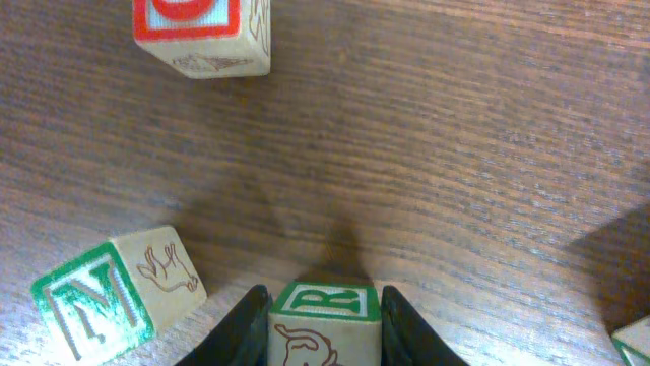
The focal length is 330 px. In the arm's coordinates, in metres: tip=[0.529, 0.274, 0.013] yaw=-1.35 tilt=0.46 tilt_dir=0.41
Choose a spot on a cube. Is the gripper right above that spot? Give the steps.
Cube: pixel (323, 315)
Spot straight below the gripper: (321, 302)
Gap right in the image: about 0.001 m
Gap up in the image: about 0.002 m
Image right, in the arm's axes = (cos(yaw), sin(yaw)) = (cos(-1.35), sin(-1.35)) = (0.219, -0.976)
Image up, in the arm's axes = (-sin(yaw), cos(yaw)) = (0.976, 0.219)
Move = gap right * image right + gap up * image up = 0.001 * (0.219, -0.976) + 0.002 * (0.976, 0.219) = (0.002, -0.001) m
New position = tip + move = (0.529, 0.274) + (0.002, -0.001) = (0.531, 0.273) m
Length of the move = sqrt(0.002^2 + (-0.001)^2) = 0.002 m
Lined up (within 0.02 m)? 0.002 < 0.02, so yes
